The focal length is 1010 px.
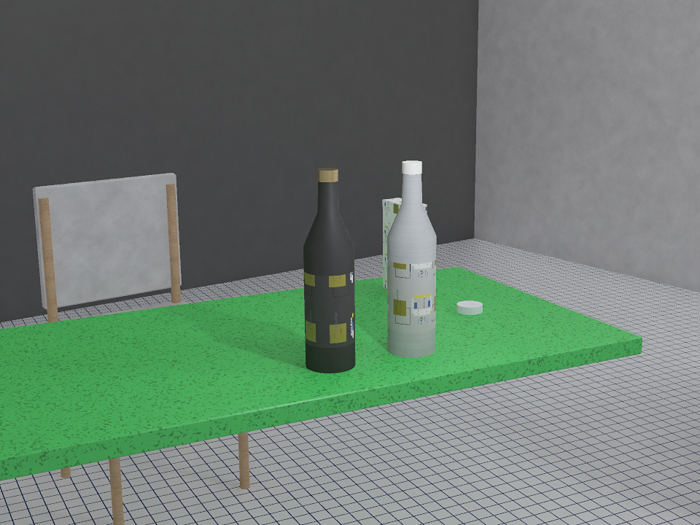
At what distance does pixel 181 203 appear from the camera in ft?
15.98

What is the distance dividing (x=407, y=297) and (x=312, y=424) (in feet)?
5.99

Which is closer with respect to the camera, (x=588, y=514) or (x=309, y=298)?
(x=309, y=298)

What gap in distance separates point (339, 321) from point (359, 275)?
12.184ft

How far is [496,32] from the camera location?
5.66m

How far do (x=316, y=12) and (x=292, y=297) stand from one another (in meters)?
3.46

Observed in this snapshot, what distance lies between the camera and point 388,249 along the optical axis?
1.56 metres

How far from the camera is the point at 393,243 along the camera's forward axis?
1545 millimetres

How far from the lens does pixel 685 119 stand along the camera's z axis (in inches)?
187.07

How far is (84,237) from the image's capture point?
2842 millimetres

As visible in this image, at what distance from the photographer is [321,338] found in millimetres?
1496

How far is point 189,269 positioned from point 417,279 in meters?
3.54

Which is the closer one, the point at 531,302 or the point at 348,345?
the point at 348,345

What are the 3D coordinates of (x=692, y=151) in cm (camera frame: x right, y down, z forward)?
(160.9, -52.3, 474.4)

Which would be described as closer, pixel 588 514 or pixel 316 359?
pixel 316 359

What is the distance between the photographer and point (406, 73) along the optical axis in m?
5.53

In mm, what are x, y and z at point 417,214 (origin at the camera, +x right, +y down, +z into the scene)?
(103, -74, 1537)
